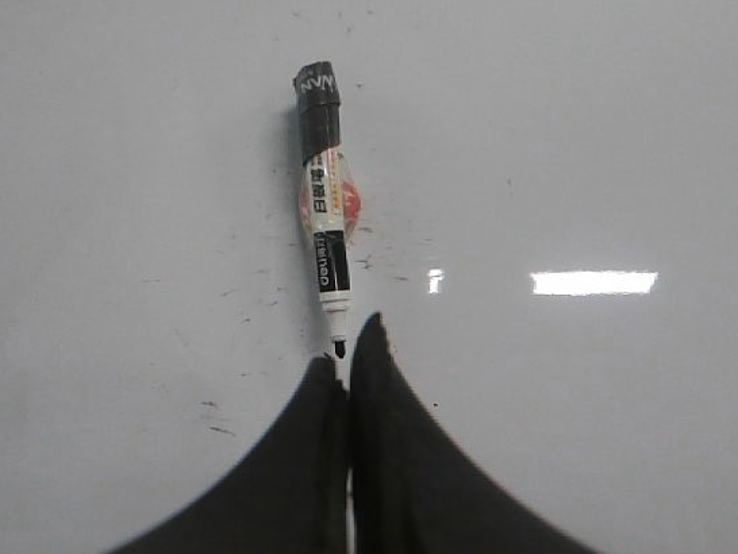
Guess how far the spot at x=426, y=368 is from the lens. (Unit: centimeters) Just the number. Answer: 33
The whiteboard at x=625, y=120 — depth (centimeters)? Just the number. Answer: 34
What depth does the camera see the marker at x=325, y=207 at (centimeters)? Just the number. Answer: 30
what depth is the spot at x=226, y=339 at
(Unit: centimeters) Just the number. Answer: 34
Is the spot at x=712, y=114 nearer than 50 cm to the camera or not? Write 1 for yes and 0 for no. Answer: 1
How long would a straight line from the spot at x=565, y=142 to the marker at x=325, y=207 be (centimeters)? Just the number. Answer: 13
